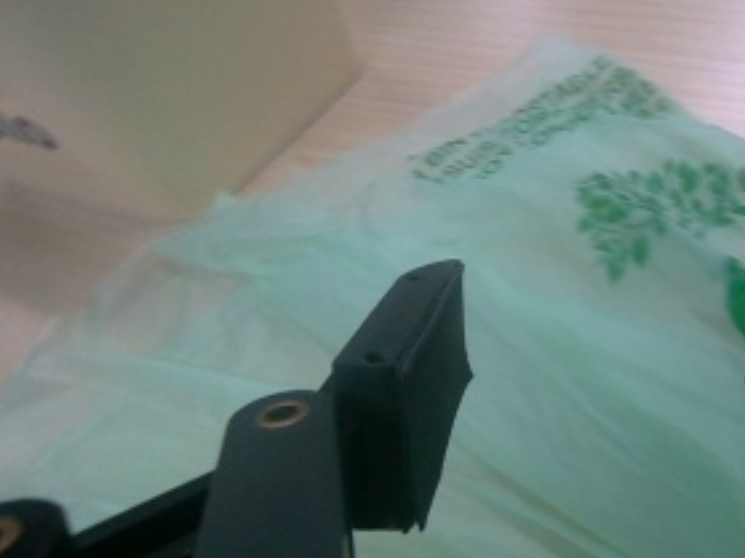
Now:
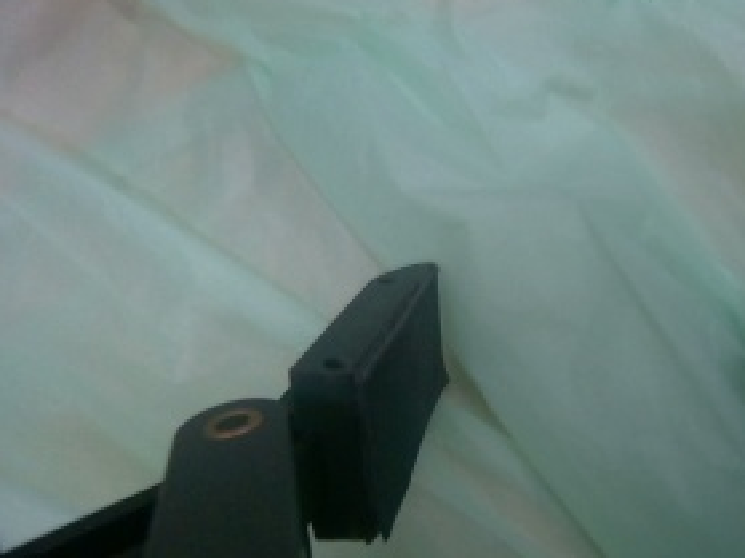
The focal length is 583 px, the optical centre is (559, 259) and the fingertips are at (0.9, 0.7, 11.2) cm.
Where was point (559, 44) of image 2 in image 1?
[436, 217]
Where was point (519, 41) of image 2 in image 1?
[413, 223]
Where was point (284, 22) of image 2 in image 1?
[274, 250]
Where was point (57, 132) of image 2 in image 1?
[140, 346]
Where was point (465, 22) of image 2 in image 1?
[380, 220]
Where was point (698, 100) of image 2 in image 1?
[520, 228]
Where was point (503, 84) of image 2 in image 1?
[407, 247]
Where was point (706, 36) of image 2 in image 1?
[519, 194]
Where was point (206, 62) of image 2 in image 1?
[228, 285]
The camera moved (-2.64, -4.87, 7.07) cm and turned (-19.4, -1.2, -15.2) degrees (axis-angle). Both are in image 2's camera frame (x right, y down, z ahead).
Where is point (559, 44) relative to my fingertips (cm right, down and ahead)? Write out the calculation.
In image 1: (436, 217)
Lens distortion: small
With the camera's turn undone = (436, 217) rotated by (19.4, 1.2, 15.2) degrees = (482, -25)
Parallax in x = 482 − 559 = -77 px
Pixels from centre = 482 − 559 = -77 px
Depth = (focal length × move right − pixels from centre × move ahead) / parallax = (583 × (-2.64) − (-77) × 7.07) / (-77) = (-1539.12 − (-544.39)) / (-77) = -994.73 / (-77) = 12.9 cm
Right of the camera = (x − centre x) × depth / focal length = (559 − 559) × 12.9 / 583 = 0.0 cm
Down from the camera = (y − centre y) × depth / focal length = (44 − 259) × 12.9 / 583 = -4.8 cm
From the fingertips = (right, down, depth) − fingertips = (0.0, -4.8, 12.9) − (0.9, 0.7, 11.2) = (-0.9, -5.5, 1.7) cm
Between the fingers? no
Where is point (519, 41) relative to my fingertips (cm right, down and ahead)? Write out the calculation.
In image 1: (413, 223)
Lens distortion: small
With the camera's turn undone = (413, 223) rotated by (19.4, 1.2, 15.2) degrees = (456, -25)
Parallax in y = -25 − 41 = -66 px
Pixels from centre = -25 − 259 = -284 px
Depth = (focal length × move down − pixels from centre × move ahead) / parallax = (583 × (-4.87) − (-284) × 7.07) / (-66) = (-2839.21 − (-2007.88)) / (-66) = -831.33 / (-66) = 12.6 cm
Right of the camera = (x − centre x) × depth / focal length = (519 − 559) × 12.6 / 583 = -0.9 cm
Down from the camera = (y − centre y) × depth / focal length = (41 − 259) × 12.6 / 583 = -4.7 cm
From the fingertips = (right, down, depth) − fingertips = (-0.9, -4.7, 12.6) − (0.9, 0.7, 11.2) = (-1.8, -5.4, 1.4) cm
Between the fingers? no
